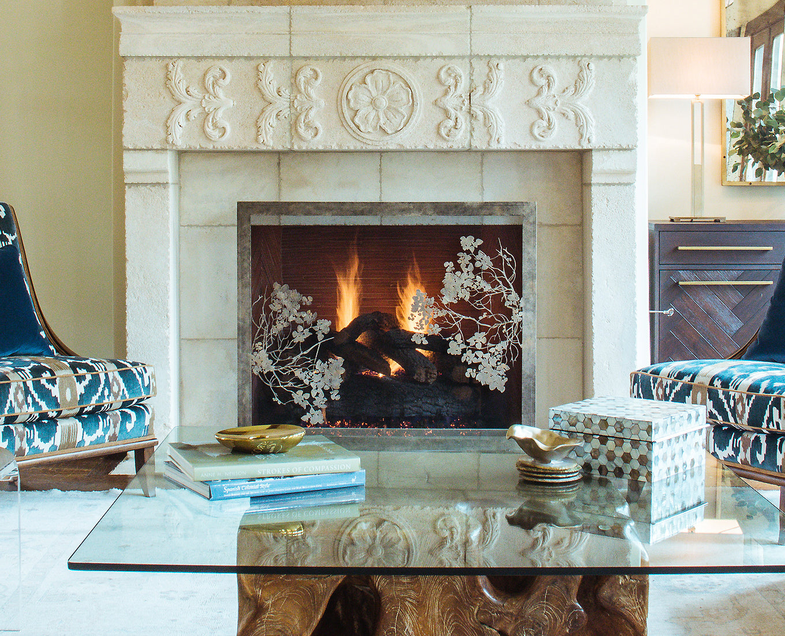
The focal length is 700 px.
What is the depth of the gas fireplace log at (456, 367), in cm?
271.5
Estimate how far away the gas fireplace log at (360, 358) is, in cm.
271.9
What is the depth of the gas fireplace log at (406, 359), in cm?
271.5
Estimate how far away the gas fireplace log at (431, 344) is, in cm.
271.9
